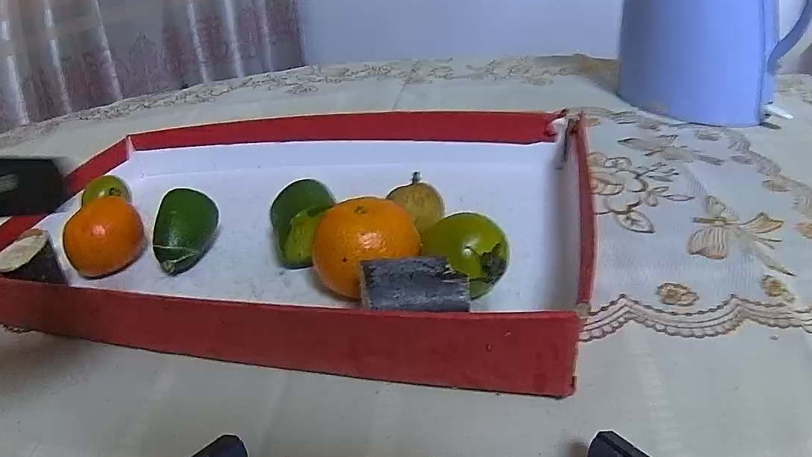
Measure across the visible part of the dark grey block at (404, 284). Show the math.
True size: about 3.5 cm
Edges: (360, 284), (470, 284)
Apparent size = 470 - 360 = 110 px
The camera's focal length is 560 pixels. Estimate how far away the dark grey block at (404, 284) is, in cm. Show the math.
Distance from the camera = focal length * true size / apparent size = 560 * 3.5 / 110 = 17.8 cm
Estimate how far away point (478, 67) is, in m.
0.574
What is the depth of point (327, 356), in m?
0.186
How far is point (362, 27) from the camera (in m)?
1.183
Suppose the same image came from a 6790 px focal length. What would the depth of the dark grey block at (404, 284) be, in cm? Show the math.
Distance from the camera = focal length * true size / apparent size = 6790 * 3.5 / 110 = 216.0 cm
